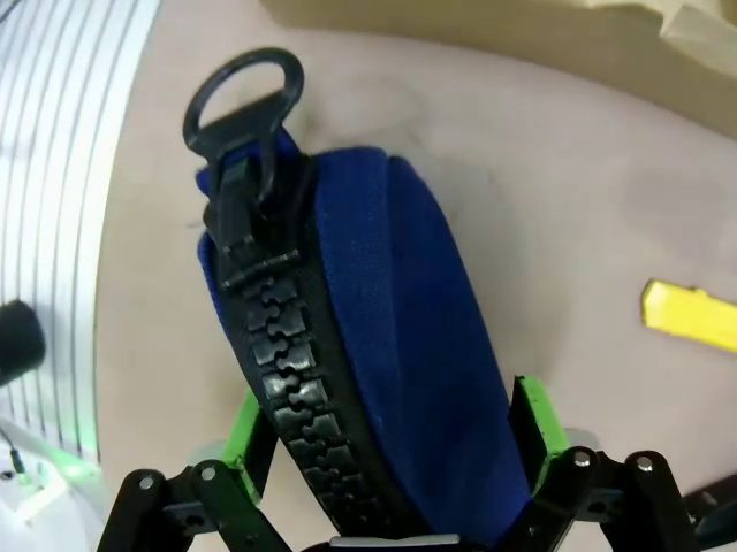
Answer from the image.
Tell me which of the spot at pixel 426,64 and the spot at pixel 241,303 is more distant from the lens.
The spot at pixel 426,64
Tell me which of the spot at pixel 561,130 and the spot at pixel 340,419 is more distant from the lens.
The spot at pixel 561,130
Tell me which of the spot at pixel 53,16 and the spot at pixel 207,404 is more distant from the lens.
The spot at pixel 53,16
